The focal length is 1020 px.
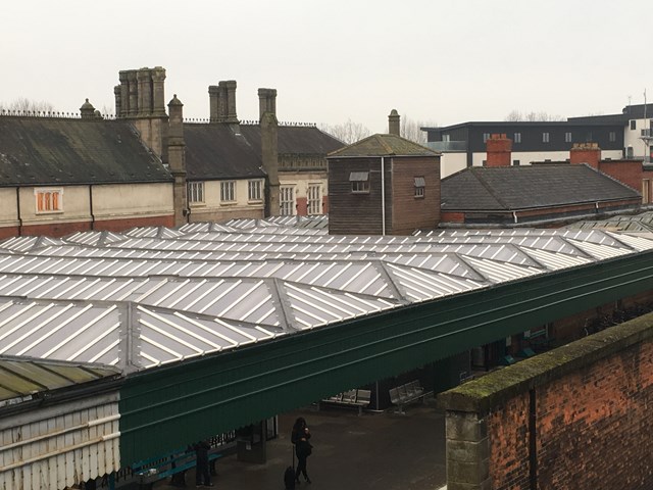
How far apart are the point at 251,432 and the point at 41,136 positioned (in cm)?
3521

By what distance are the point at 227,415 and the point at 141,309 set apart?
8.99 feet

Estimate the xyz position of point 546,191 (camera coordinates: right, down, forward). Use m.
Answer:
(11.71, -2.85, 54.16)

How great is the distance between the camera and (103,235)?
1829 inches

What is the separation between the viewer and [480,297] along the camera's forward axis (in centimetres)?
2545

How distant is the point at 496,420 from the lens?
16000 mm

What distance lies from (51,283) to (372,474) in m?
9.39

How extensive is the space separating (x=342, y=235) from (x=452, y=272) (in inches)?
628

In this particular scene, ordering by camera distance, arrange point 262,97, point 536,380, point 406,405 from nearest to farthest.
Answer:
1. point 536,380
2. point 406,405
3. point 262,97

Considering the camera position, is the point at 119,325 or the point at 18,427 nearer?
the point at 18,427

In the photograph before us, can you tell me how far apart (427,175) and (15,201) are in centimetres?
2046

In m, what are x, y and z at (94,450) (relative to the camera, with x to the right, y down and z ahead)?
(-3.39, 3.00, 14.86)

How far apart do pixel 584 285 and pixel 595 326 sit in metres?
9.92

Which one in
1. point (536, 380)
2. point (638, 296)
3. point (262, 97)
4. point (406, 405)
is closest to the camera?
point (536, 380)

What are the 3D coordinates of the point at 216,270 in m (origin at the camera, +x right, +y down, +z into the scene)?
(-3.11, 0.71, 28.83)

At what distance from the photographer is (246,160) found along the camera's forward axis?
7119 cm

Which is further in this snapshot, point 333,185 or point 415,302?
point 333,185

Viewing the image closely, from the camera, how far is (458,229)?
4862cm

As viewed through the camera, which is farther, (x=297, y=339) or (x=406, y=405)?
(x=406, y=405)

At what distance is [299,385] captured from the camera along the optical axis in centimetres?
1912

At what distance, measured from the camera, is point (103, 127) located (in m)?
60.6

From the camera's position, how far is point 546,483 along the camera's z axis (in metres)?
17.4

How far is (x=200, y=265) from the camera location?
29.5 metres
